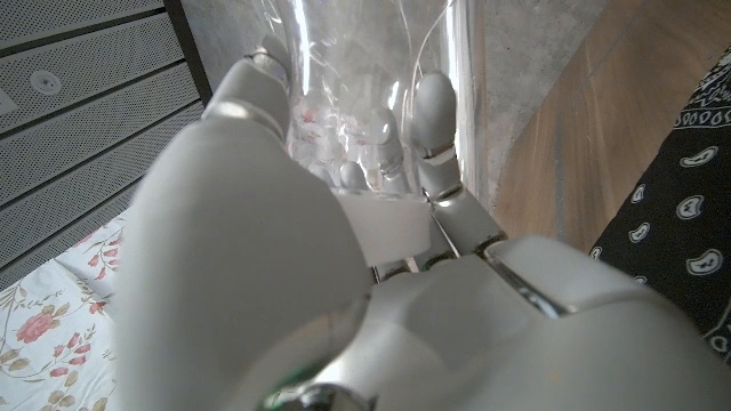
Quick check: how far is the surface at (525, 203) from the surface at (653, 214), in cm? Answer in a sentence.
Taking depth into account, the surface at (525, 203) and the surface at (653, 214) are 32.5 centimeters apart.
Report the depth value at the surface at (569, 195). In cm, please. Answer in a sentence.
Looking through the camera, the surface at (569, 195) is about 38.4 centimeters away.
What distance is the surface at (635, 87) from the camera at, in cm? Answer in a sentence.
From the viewpoint of this photo, the surface at (635, 87) is 34.1 centimeters away.
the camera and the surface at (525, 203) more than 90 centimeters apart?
Nope.
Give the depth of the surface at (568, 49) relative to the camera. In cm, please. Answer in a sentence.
In camera coordinates, the surface at (568, 49) has a depth of 65.9 centimeters.
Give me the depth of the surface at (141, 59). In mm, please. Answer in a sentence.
The surface at (141, 59) is at a depth of 1126 millimeters.
